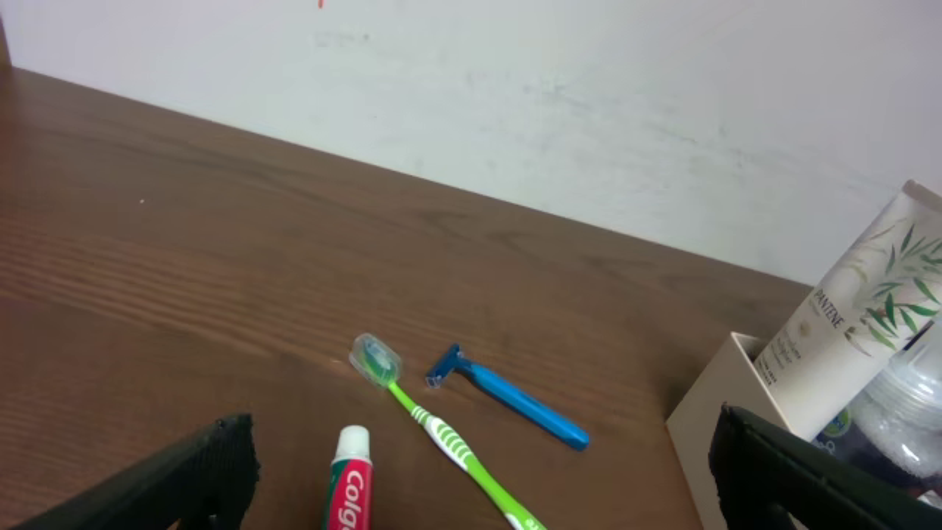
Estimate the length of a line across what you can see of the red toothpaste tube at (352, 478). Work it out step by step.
Actual span ≈ 2.0 cm
Edges: (331, 476), (372, 480)
Span in the image = √((372 - 331)² + (480 - 476)²) = 41 px
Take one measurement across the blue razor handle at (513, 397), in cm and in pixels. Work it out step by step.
Actual span ≈ 10.2 cm
Edges: (457, 362), (587, 444)
Span in the image = √((587 - 457)² + (444 - 362)²) = 154 px
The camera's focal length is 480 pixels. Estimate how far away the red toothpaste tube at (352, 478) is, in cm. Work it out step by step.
Depth = focal length · actual span / span in the image = 480 · 2.0 / 41 = 23.4 cm
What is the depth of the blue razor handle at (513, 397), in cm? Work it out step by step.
Depth = focal length · actual span / span in the image = 480 · 10.2 / 154 = 31.8 cm
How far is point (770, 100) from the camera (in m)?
0.54
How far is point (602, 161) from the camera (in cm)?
59.1
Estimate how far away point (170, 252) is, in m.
0.37
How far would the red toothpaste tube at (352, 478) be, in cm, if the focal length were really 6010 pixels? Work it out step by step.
Depth = focal length · actual span / span in the image = 6010 · 2.0 / 41 = 293.2 cm
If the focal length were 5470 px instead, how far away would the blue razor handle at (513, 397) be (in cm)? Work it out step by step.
Depth = focal length · actual span / span in the image = 5470 · 10.2 / 154 = 362.3 cm
